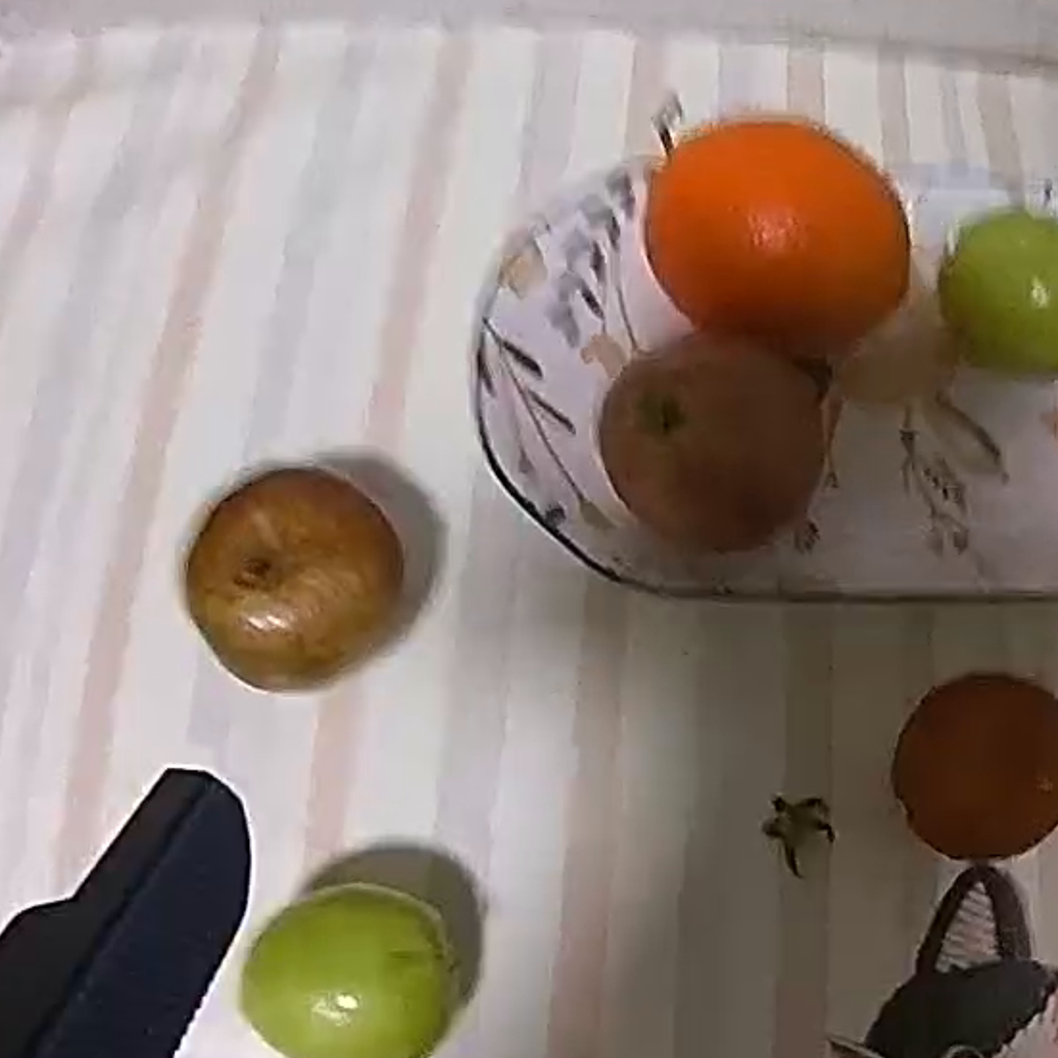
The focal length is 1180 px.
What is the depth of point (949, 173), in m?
0.417
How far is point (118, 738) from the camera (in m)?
0.332
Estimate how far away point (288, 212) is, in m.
0.417
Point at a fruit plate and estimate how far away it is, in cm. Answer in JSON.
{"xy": [955, 488], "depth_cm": 37.4}
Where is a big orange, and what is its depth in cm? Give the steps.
Pixel: (772, 237)
Edge pixels: (648, 194), (909, 271)
Size in the image = sqrt((909 - 648)**2 + (271 - 194)**2) = 272 px
True size ~ 8.3 cm
Depth = focal length * true size / size in the image = 1180 * 8.3 / 272 = 36.0 cm
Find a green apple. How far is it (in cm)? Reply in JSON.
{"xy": [346, 974], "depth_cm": 26.9}
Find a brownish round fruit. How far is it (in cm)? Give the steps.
Pixel: (709, 427)
Edge pixels: (601, 406), (821, 479)
Size in the image = sqrt((821 - 601)**2 + (479 - 406)**2) = 232 px
True size ~ 6.4 cm
Depth = focal length * true size / size in the image = 1180 * 6.4 / 232 = 32.6 cm
